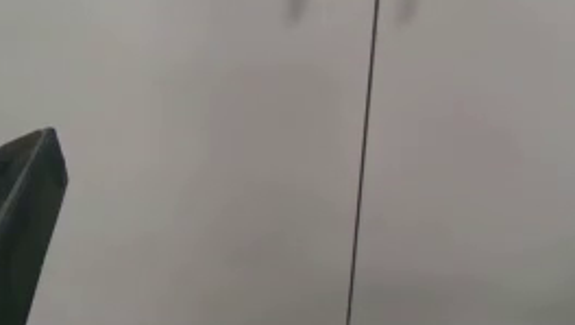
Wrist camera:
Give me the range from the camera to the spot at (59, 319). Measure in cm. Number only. 80.5
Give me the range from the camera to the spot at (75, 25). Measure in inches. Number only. 21.7
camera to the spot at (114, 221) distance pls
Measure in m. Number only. 0.696
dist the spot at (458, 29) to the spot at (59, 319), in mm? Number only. 547
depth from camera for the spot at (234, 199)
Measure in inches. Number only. 26.5
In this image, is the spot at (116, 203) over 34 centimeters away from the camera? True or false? True
